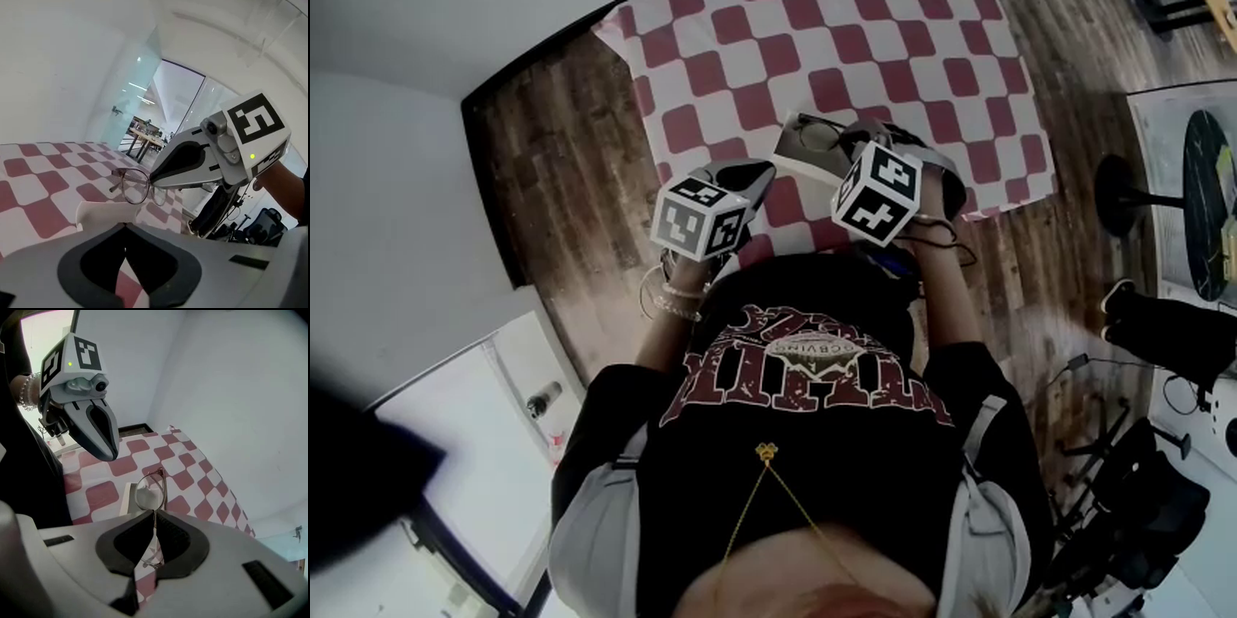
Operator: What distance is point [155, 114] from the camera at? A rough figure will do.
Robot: about 2.8 meters
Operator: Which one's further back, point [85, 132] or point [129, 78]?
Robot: point [129, 78]
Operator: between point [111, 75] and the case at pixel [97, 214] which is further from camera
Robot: point [111, 75]
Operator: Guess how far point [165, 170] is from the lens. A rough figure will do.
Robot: about 0.2 meters
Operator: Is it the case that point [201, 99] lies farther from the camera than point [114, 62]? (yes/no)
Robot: yes
